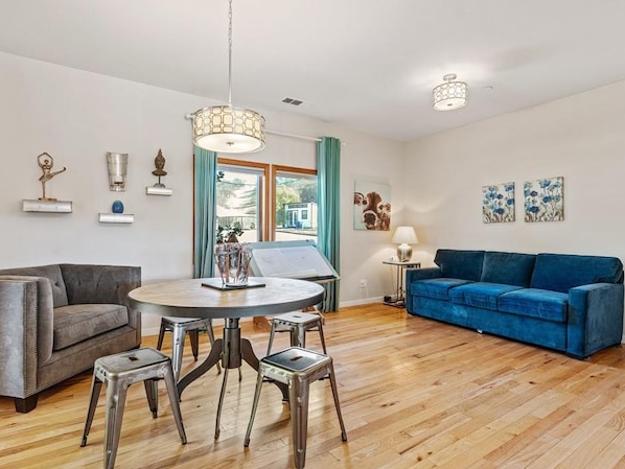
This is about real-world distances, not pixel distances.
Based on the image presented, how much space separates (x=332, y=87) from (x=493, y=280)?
9.68ft

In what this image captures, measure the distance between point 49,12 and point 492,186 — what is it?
4.95 metres

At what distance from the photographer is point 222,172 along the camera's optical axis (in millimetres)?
4413

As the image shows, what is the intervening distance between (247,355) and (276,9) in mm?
2360

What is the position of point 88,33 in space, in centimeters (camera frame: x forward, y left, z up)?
(281, 177, 159)

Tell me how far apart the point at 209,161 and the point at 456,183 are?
11.5ft

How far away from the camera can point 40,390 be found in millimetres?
2191

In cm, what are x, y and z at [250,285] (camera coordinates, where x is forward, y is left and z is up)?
(220, 39, -32)

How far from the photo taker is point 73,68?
3416 millimetres

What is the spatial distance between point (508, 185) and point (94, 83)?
4.90 m

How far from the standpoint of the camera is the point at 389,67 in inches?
133

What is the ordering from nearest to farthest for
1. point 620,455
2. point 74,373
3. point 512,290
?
point 620,455 → point 74,373 → point 512,290

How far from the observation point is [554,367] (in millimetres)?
2967

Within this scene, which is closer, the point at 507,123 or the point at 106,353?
the point at 106,353

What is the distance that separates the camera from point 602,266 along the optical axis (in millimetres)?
3522

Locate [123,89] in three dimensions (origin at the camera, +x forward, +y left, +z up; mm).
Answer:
(3683, 1959, 1507)

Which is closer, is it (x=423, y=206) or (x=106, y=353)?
(x=106, y=353)

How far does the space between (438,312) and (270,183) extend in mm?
2675

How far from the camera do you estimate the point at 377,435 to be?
1.93 meters

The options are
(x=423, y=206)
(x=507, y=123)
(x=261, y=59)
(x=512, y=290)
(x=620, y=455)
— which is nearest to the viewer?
(x=620, y=455)

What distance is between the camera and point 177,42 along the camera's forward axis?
2.93 metres

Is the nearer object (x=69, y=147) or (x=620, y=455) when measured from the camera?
(x=620, y=455)

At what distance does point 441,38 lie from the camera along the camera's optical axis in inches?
113
